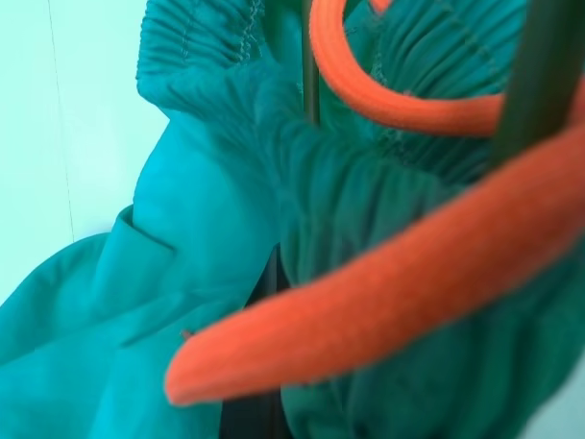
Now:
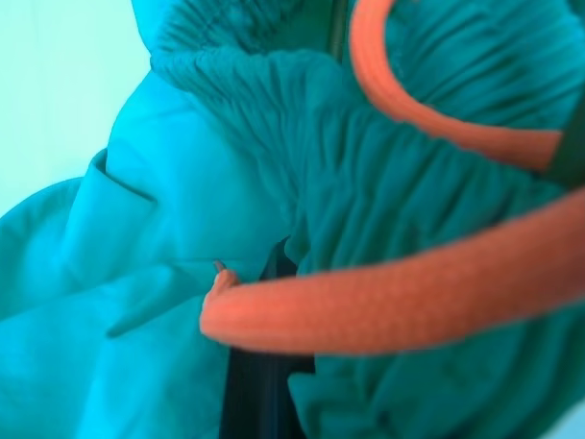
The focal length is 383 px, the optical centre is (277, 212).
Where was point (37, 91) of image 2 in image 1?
[68, 153]
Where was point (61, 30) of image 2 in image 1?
[89, 100]
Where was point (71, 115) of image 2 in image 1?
[98, 174]
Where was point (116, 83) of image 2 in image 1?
[139, 146]
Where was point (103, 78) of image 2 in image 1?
[127, 142]
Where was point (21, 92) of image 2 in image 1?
[53, 154]
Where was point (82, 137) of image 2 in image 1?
[108, 194]
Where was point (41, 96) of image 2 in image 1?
[71, 157]
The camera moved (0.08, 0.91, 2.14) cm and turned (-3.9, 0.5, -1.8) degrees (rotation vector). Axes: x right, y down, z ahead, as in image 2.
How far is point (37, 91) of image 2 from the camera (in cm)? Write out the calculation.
Match in image 1: (68, 153)
Lens distortion: small
Corrected for the turn = (68, 153) rotated by (3.9, -0.5, 1.8) degrees = (63, 119)
Shift in y = 119 - 91 = 28 px
Pixels from centre = 119 - 212 = -93 px
Depth = (focal length * move down - pixels from centre * move ahead) / shift = (383 * 0.91 - (-93) * 2.14) / 28 = (348.53 - (-199.02)) / 28 = 547.55 / 28 = 19.6 cm
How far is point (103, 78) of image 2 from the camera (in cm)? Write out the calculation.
Match in image 1: (127, 142)
Lens distortion: small
Corrected for the turn = (127, 142) rotated by (3.9, -0.5, 1.8) degrees = (124, 110)
Shift in y = 110 - 78 = 32 px
Pixels from centre = 110 - 212 = -102 px
Depth = (focal length * move down - pixels from centre * move ahead) / shift = (383 * 0.91 - (-102) * 2.14) / 32 = (348.53 - (-218.28)) / 32 = 566.81 / 32 = 17.7 cm
